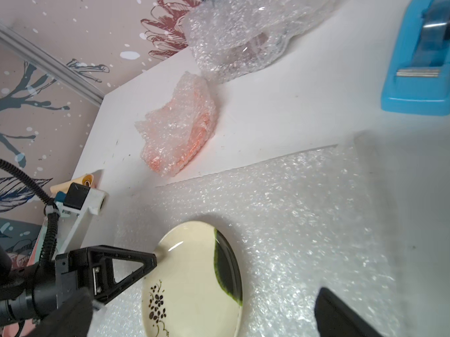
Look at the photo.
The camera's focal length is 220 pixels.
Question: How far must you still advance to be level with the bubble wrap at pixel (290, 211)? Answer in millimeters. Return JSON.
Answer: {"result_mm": 136}

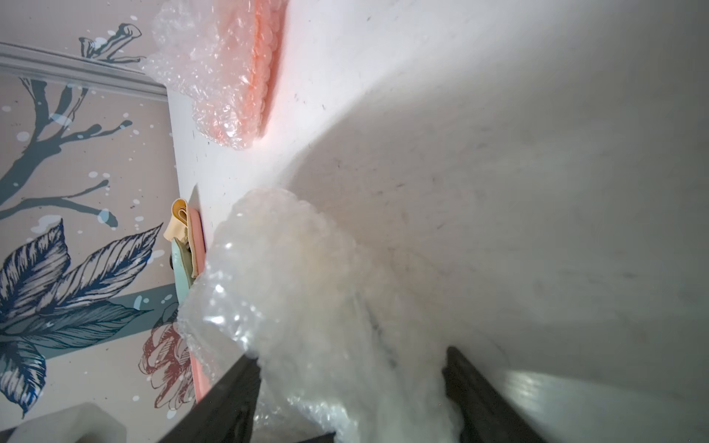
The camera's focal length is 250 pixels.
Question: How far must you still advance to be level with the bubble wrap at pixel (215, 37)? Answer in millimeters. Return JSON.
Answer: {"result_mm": 126}

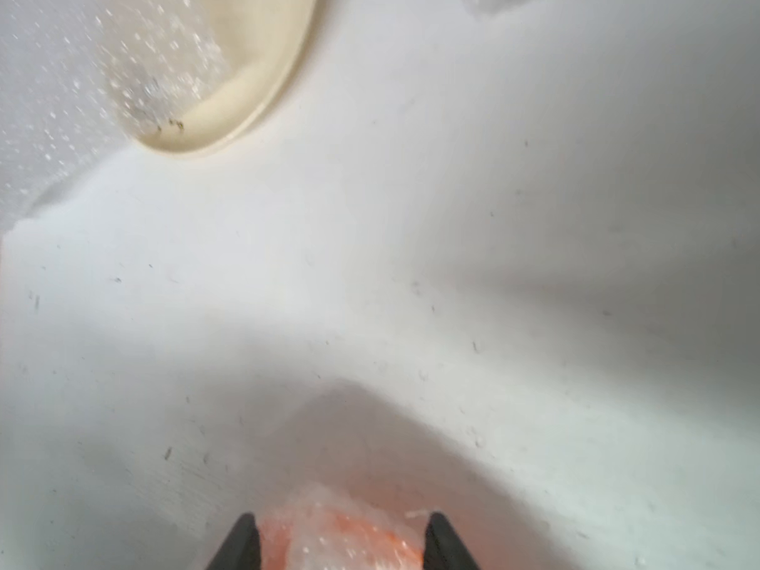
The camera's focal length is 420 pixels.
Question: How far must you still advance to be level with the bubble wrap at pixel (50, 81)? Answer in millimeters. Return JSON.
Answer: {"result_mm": 237}

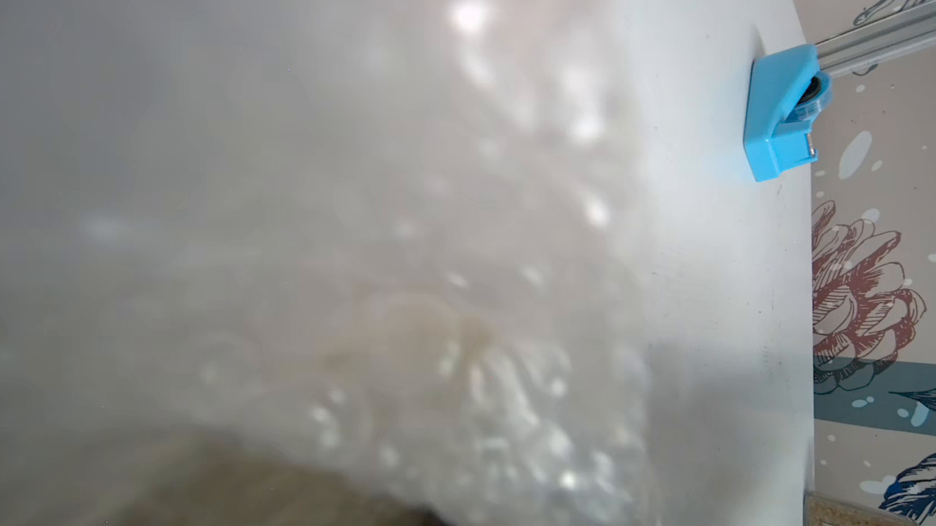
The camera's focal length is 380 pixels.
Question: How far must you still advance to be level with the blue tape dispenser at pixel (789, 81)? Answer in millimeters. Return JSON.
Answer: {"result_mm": 278}

